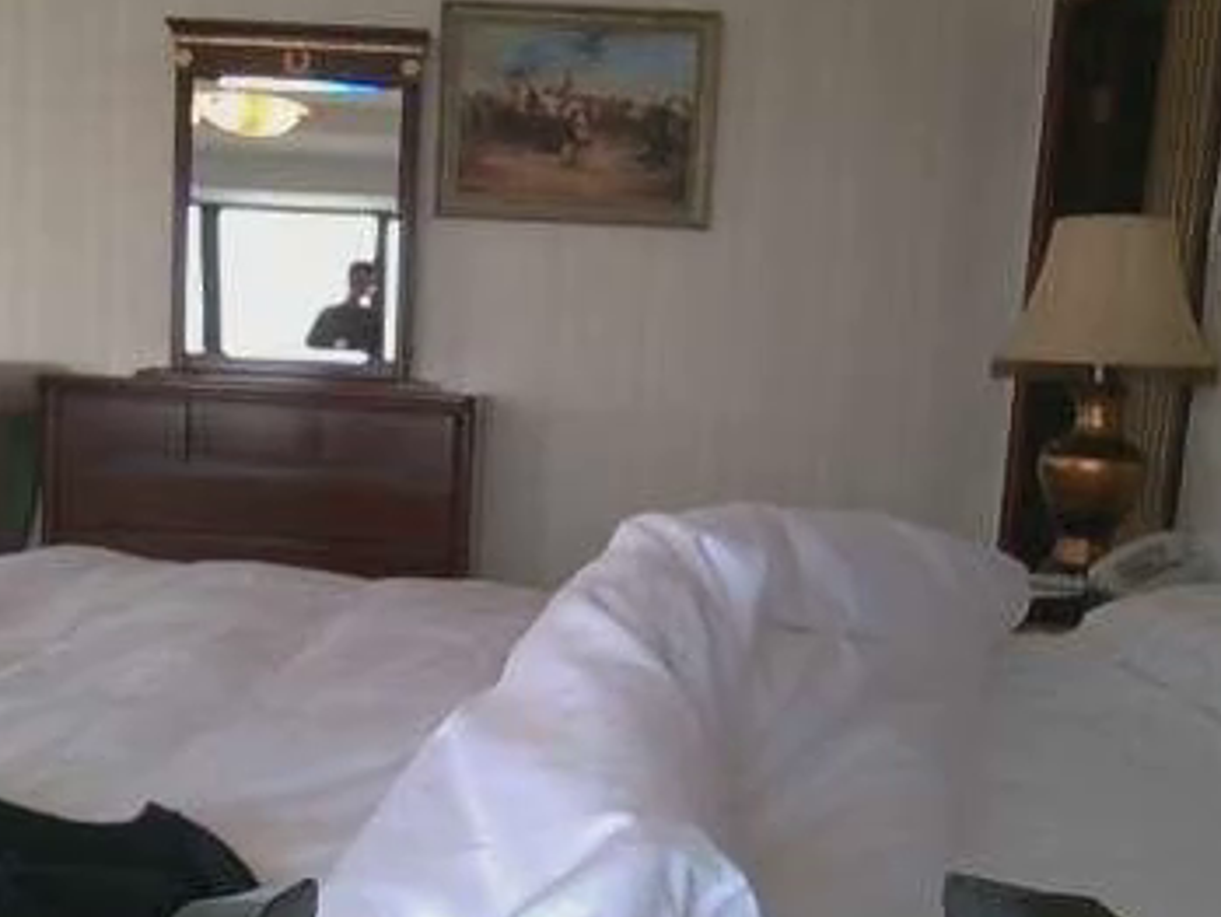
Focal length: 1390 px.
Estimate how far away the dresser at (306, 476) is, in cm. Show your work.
Physical size ~ 112.1 cm
Opposite edges: (44, 466), (470, 483)
Size in the image = sqrt((470 - 44)**2 + (483 - 466)**2) = 426 px
Depth = focal length * physical size / size in the image = 1390 * 112.1 / 426 = 365.8 cm
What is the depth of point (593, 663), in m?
0.654
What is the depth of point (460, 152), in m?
3.917
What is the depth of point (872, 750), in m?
0.947
